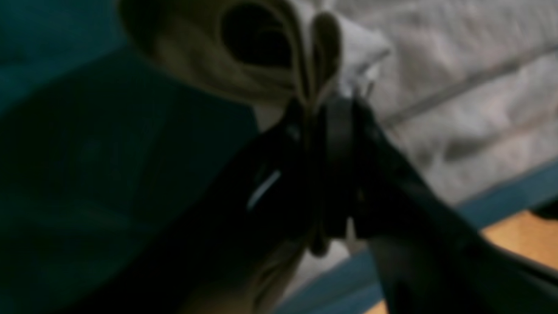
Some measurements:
Guess how far the point at (405, 139) is from the lens.
a. 19 centimeters
b. 41 centimeters
c. 9 centimeters
d. 87 centimeters
-> a
Guess how far the point at (476, 61) is from the lens.
a. 19 centimeters
b. 9 centimeters
c. 4 centimeters
d. 41 centimeters
-> a
Guess how far the point at (77, 153) is from the lens.
a. 4 centimeters
b. 9 centimeters
c. 18 centimeters
-> c
Guess how far the point at (67, 99) is from the lens.
a. 17 centimeters
b. 11 centimeters
-> a
